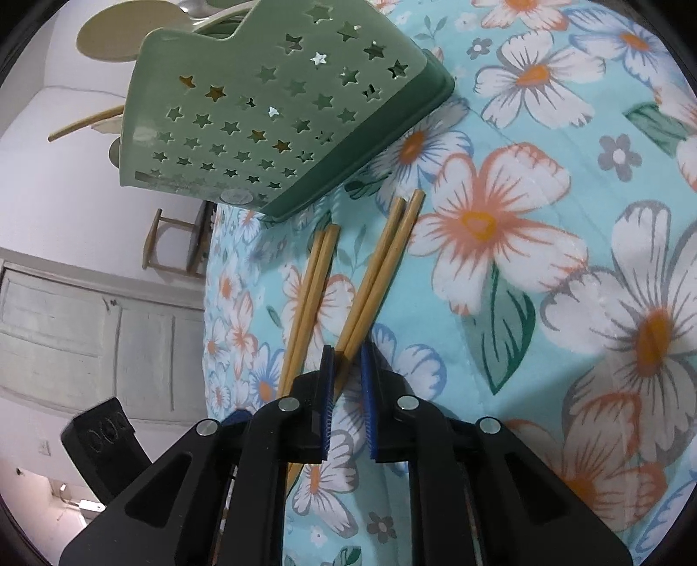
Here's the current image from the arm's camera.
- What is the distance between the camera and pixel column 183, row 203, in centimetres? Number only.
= 154.5
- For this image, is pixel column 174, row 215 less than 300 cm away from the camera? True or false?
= True
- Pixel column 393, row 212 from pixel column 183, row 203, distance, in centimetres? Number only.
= 190.6
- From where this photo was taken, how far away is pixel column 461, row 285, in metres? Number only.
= 0.090
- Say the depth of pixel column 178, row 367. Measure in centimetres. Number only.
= 147.3
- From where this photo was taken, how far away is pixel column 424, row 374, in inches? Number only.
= 3.7
